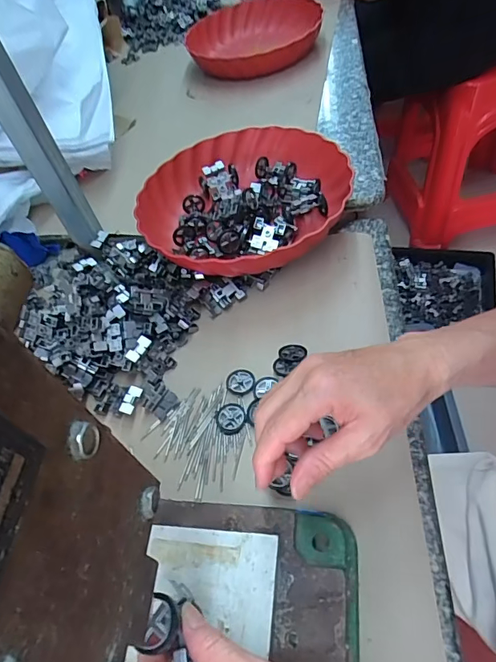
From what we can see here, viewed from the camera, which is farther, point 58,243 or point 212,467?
point 58,243

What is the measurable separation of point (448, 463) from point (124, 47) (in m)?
0.833

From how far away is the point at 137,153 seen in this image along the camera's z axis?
1.012 metres

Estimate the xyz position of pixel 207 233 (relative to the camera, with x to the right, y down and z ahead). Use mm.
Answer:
(-47, -113, 524)

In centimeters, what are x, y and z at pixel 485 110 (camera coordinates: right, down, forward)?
(55.2, -51.3, 105.4)

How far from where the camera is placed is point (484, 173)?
147.7cm

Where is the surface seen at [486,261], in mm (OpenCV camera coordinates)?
(656, -191, 1244)

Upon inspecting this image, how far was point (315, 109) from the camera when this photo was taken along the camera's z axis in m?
0.822

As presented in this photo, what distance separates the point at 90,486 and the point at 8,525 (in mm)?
34

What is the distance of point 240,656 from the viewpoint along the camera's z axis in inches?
9.22

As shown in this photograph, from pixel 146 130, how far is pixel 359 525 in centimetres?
91.7

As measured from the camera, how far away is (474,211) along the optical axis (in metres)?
1.282

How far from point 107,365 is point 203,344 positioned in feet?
0.327

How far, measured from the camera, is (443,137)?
3.612ft

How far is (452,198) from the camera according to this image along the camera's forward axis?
126.0 centimetres

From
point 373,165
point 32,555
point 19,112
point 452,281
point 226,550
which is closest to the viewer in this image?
point 32,555

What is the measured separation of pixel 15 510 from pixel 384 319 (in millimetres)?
411

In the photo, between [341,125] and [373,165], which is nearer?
[373,165]

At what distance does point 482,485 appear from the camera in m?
0.480

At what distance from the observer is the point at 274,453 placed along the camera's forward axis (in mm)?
276

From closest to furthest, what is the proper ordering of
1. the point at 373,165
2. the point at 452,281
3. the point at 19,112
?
the point at 19,112, the point at 373,165, the point at 452,281

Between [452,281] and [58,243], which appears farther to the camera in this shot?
[452,281]

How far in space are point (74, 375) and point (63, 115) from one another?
14.65 inches
